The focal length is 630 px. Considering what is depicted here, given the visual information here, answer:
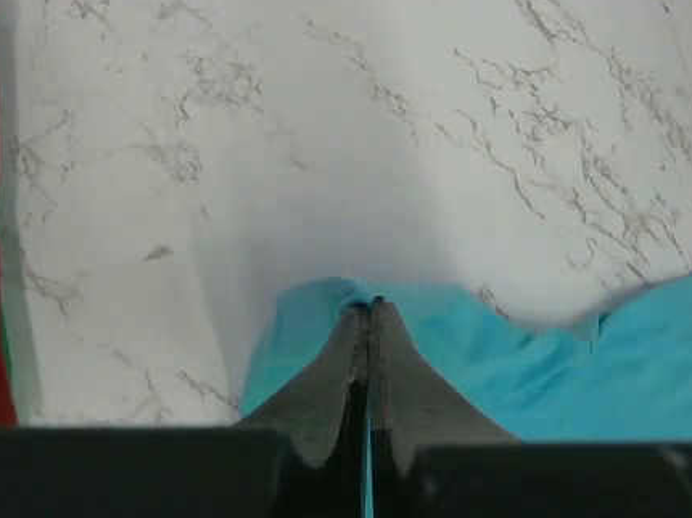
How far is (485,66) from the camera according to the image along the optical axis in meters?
0.32

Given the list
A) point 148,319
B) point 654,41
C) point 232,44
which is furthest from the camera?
point 654,41

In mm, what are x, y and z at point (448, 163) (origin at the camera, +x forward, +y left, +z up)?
(310, -51, 48)

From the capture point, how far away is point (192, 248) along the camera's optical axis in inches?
11.33

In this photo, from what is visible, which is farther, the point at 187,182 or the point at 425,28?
the point at 425,28

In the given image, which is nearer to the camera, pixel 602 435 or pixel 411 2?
pixel 602 435

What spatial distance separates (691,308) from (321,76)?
22.0 cm

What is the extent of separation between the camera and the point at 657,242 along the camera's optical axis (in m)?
0.32

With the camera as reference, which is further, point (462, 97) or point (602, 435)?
point (462, 97)

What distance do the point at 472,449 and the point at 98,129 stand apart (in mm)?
293

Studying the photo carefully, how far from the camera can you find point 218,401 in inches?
10.96

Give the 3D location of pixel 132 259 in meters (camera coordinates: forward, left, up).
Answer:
(0.284, 0.094, 0.000)

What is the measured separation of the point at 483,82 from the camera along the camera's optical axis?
320 mm

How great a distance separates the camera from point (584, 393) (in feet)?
0.97

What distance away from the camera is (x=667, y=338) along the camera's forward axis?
30.6 cm

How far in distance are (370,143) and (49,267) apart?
0.511 feet

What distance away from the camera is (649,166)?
0.32 m

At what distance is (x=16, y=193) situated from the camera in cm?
28.2

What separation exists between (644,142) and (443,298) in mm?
142

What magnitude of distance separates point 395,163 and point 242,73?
8.6 centimetres

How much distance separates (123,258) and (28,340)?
5.1 cm

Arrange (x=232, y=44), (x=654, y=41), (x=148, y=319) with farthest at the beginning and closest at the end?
(x=654, y=41) > (x=232, y=44) > (x=148, y=319)

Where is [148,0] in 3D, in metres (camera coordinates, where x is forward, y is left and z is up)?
(0.304, 0.095, 0.125)
